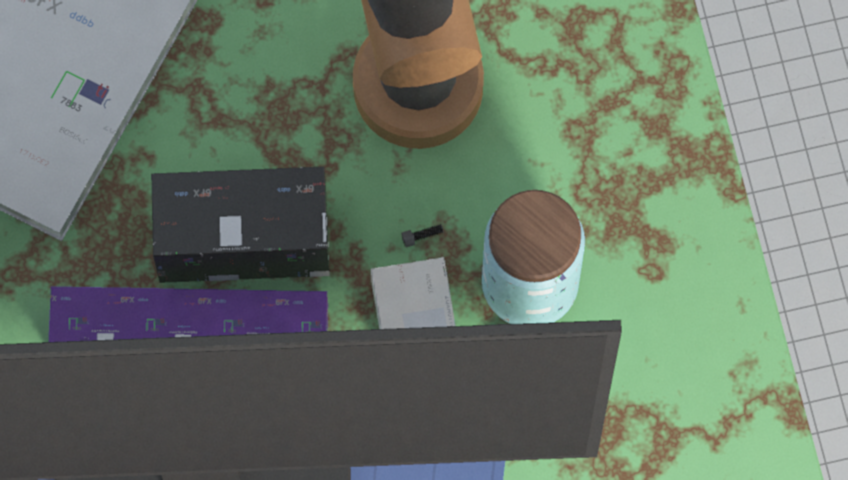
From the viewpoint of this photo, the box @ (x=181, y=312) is 2.93 meters away.
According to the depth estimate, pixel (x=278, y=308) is 2.94 meters from the camera.
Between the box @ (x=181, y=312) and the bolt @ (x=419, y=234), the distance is 0.19 meters.
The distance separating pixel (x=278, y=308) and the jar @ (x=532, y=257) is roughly 0.21 meters.
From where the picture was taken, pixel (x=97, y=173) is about 3.00 meters away.
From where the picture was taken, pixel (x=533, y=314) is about 2.93 meters away.
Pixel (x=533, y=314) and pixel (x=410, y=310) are 0.09 meters apart.
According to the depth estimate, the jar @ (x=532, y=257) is 2.85 meters from the camera.
